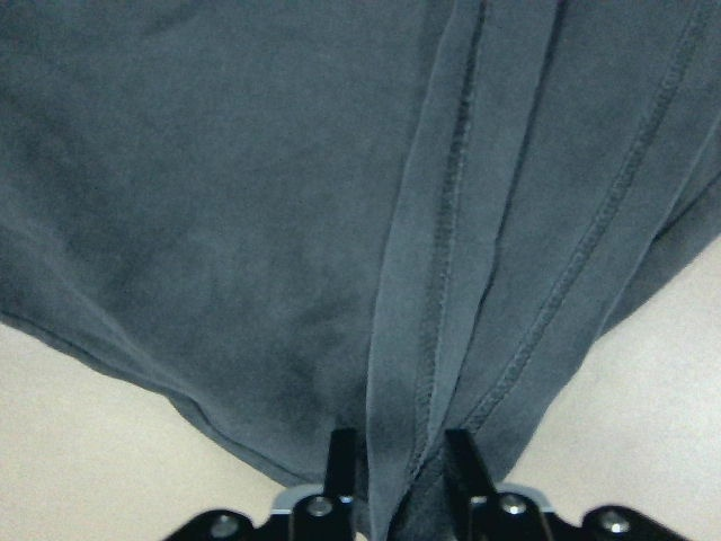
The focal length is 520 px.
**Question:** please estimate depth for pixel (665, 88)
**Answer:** 6.6 in.

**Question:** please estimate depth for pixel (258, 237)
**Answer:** 6.7 in.

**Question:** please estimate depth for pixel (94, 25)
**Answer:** 6.7 in.

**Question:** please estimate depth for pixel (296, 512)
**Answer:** 4.2 in.

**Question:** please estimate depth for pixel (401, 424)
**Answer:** 6.2 in.

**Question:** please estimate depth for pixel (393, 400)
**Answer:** 6.3 in.

